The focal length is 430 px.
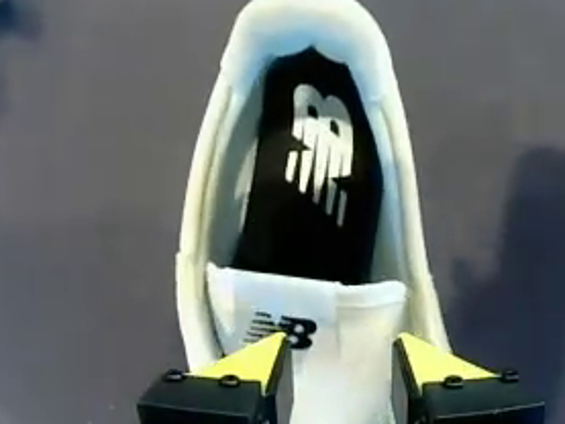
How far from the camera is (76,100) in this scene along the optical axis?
0.230 metres

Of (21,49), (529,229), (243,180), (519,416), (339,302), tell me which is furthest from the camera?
(21,49)

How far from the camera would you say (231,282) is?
11.2 centimetres

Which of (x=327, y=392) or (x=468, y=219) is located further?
(x=468, y=219)

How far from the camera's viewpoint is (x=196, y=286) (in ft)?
0.427

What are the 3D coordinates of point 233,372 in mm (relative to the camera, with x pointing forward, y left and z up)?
(95, 12, -37)

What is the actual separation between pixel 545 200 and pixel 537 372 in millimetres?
101

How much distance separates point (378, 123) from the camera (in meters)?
0.124

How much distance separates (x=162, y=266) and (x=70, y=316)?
0.221ft

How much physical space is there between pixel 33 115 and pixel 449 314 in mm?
269

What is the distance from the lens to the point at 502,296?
8.21 inches

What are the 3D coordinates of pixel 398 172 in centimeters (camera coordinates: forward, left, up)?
(12.7, -3.5, 1.2)

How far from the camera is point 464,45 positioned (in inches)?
8.62

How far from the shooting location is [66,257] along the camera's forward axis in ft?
0.733

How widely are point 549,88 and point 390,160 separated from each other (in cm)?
16.5

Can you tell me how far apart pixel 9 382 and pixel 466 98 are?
32.9cm

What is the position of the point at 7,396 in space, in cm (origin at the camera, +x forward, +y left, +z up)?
(21.9, 18.3, -12.1)

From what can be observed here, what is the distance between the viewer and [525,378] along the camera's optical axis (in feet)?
0.668

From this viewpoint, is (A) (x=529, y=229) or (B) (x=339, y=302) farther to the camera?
(A) (x=529, y=229)

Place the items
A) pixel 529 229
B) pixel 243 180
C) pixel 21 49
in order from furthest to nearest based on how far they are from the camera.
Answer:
pixel 21 49 → pixel 529 229 → pixel 243 180

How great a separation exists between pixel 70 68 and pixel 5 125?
0.059 metres

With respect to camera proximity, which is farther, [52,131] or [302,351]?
[52,131]

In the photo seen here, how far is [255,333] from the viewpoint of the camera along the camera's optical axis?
0.371 feet
